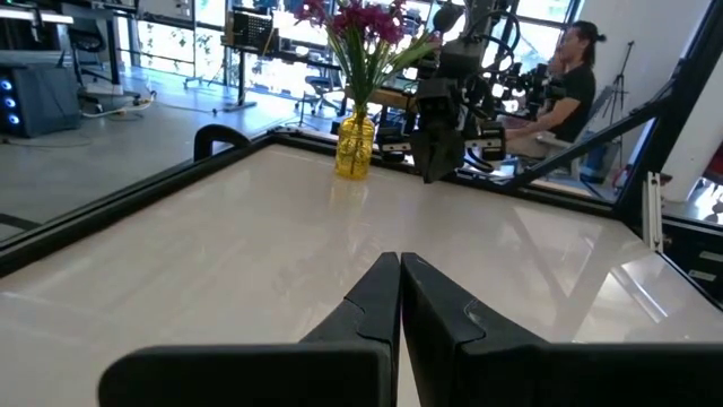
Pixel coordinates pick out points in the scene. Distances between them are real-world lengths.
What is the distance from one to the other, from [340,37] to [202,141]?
0.314 meters

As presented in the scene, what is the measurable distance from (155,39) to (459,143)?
4965 millimetres

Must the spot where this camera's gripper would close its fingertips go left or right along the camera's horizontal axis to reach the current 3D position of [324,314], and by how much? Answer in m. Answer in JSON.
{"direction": "left", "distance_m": 0.046}

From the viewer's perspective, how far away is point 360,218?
0.523 meters

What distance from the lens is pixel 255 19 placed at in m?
3.763

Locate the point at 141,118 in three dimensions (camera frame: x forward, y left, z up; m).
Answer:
(3.604, 2.220, 0.880)

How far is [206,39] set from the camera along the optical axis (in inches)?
168.03

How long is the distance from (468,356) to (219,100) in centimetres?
503.1

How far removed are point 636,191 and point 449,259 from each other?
0.476 m

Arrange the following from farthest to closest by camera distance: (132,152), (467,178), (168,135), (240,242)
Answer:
1. (168,135)
2. (132,152)
3. (467,178)
4. (240,242)

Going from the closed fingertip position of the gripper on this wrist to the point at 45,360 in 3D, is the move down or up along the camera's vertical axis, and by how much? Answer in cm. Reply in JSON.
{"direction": "down", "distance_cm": 8.3}

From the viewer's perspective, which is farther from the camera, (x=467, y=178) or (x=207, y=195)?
(x=467, y=178)

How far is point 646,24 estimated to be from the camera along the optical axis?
378.5 cm

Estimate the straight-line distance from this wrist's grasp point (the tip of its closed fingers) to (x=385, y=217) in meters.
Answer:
0.432

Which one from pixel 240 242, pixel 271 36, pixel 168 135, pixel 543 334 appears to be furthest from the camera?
pixel 271 36

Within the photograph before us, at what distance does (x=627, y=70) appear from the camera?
3974 mm

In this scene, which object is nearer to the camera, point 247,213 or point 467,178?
point 247,213

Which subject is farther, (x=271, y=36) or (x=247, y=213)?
(x=271, y=36)

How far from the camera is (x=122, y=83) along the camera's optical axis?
410.3 cm

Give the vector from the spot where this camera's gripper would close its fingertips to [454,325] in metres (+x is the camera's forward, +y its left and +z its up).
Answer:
(-0.046, -0.006, -0.002)

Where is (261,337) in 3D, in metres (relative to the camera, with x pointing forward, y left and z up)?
(0.293, 0.083, -0.105)

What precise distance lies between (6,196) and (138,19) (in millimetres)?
2852

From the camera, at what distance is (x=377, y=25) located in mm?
549

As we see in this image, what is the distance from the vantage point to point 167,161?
107.84 inches

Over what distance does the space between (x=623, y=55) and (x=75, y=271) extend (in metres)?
5.032

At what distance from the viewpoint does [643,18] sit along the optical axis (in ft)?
12.385

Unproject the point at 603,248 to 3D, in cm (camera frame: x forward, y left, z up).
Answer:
(58.0, -38.2, -6.6)
